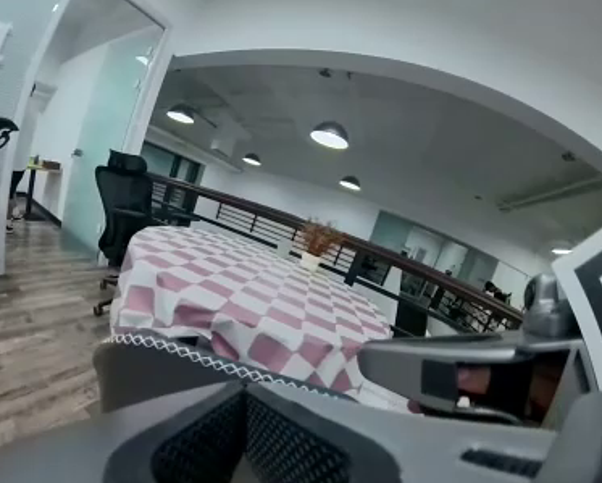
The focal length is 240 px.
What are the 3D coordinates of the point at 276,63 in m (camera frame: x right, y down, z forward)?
(-0.136, -1.472, 1.816)

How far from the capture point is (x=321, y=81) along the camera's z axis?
3987mm

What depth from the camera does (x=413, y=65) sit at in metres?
1.40

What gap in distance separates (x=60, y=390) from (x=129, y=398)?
3.231 ft

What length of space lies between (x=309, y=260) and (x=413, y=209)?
617.8 centimetres

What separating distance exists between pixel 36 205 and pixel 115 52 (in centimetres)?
264.0

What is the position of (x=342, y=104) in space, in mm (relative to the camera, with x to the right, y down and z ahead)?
(884, -2644, 4561)

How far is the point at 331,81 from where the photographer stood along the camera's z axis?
3923 millimetres

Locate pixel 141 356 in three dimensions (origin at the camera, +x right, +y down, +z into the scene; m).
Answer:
(-0.147, 0.108, 0.181)

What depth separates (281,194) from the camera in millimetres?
7272

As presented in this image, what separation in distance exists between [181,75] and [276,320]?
224.62 inches

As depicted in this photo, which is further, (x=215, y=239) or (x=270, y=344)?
(x=215, y=239)

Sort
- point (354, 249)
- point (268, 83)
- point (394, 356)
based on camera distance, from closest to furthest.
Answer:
point (394, 356), point (354, 249), point (268, 83)

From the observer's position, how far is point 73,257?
1.68 meters

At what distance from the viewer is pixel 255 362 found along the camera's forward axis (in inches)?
17.94

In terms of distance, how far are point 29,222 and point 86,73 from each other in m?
2.11

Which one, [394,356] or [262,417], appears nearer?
[262,417]

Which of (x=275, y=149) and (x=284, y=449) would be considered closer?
(x=284, y=449)

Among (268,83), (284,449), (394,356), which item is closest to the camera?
(284,449)

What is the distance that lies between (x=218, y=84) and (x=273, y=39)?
3815 mm

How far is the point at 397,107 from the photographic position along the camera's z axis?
413.6cm

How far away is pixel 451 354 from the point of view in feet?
0.34

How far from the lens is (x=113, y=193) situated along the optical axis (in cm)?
134.8
